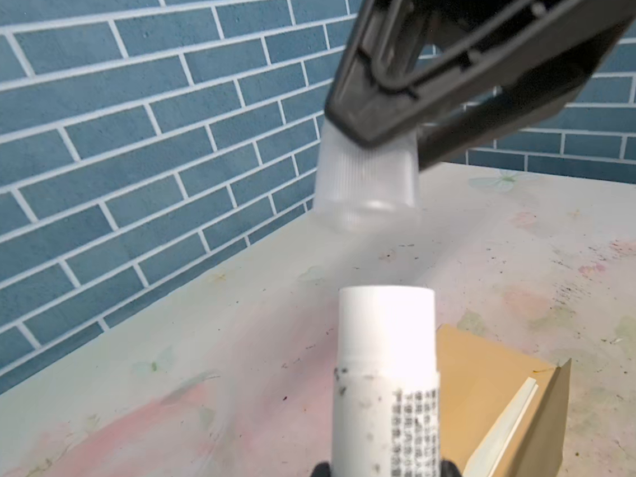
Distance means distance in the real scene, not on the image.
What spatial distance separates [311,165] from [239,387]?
16.40 inches

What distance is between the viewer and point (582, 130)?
1.865ft

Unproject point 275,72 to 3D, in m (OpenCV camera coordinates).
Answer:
(-0.059, -0.236, 0.613)

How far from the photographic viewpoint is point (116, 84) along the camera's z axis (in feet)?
1.609

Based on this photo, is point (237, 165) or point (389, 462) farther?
point (237, 165)

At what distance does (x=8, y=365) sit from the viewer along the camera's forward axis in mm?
479

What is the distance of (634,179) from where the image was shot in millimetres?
537

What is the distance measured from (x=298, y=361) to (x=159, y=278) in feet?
0.925

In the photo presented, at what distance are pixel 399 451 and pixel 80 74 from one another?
52.0cm

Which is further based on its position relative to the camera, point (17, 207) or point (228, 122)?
point (228, 122)

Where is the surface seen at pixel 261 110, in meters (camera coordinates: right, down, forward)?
(-0.081, -0.181, 0.610)

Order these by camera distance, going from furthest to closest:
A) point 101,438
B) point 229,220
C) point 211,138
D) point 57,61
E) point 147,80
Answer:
point 229,220 → point 211,138 → point 147,80 → point 57,61 → point 101,438

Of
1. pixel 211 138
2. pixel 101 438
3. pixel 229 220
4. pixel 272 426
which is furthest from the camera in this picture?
pixel 229 220

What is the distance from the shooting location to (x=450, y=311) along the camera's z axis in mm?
372

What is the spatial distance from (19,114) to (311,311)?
13.67 inches

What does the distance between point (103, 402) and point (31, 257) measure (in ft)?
0.597

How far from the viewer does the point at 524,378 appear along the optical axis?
0.281 metres

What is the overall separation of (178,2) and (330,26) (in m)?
0.247

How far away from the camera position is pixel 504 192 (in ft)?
1.832

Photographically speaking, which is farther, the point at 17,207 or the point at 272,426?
the point at 17,207

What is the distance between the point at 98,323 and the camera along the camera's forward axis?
52.8 centimetres

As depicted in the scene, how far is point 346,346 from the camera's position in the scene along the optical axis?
8.0 cm

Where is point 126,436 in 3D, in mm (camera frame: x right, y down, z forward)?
(-163, 163, 354)
